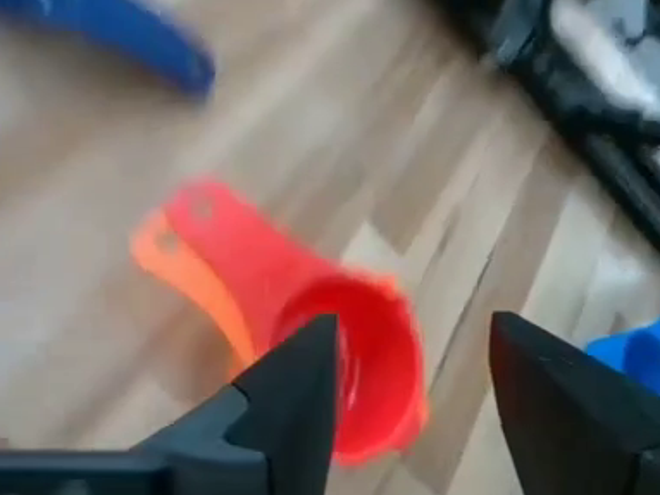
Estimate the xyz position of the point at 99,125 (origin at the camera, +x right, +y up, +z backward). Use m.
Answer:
(-0.111, 0.059, -0.277)

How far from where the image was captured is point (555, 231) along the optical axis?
16.95 inches

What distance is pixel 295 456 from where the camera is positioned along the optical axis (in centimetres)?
6.8

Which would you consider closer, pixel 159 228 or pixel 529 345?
pixel 529 345

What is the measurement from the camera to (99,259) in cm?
26.2

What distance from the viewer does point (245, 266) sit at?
242 mm

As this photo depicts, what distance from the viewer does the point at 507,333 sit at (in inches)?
3.69

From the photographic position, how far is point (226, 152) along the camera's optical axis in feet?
1.01

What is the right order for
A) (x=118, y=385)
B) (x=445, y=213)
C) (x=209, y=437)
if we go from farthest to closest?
(x=445, y=213), (x=118, y=385), (x=209, y=437)

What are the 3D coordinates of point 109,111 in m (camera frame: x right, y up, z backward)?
(-0.108, 0.067, -0.281)

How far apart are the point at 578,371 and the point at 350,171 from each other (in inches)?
10.96

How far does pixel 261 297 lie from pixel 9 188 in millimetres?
121

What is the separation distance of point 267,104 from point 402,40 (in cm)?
13.0

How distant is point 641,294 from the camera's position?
0.47 metres

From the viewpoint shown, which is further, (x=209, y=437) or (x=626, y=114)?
(x=626, y=114)

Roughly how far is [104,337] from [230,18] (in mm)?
194

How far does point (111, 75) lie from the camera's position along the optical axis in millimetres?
287

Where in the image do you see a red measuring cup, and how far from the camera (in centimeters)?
(366, 357), 27.3 centimeters
